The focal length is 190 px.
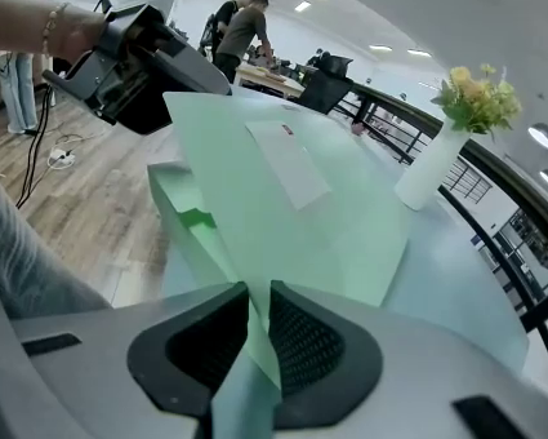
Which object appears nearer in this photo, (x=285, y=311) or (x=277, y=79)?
(x=285, y=311)

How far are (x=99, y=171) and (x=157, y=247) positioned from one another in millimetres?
813

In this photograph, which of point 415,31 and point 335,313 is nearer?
point 335,313

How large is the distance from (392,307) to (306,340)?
0.662 feet

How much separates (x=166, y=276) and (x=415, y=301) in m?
0.308

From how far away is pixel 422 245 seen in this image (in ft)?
1.140

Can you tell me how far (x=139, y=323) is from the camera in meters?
0.058

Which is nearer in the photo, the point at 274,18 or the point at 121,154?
the point at 121,154

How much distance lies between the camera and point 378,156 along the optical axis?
685mm

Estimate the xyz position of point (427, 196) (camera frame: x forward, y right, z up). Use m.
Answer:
(0.418, 0.382, 0.044)

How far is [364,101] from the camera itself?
111.4cm

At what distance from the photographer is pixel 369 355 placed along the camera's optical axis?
0.051m

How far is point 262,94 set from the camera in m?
0.760

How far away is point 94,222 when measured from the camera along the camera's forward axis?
2.815 feet

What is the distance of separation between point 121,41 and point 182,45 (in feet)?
0.178

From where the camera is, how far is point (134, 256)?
2.823 ft

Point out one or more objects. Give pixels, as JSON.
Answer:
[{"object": "folder", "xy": [289, 198]}]

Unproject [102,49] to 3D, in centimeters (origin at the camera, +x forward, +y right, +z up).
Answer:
(9.4, -15.1, 14.2)
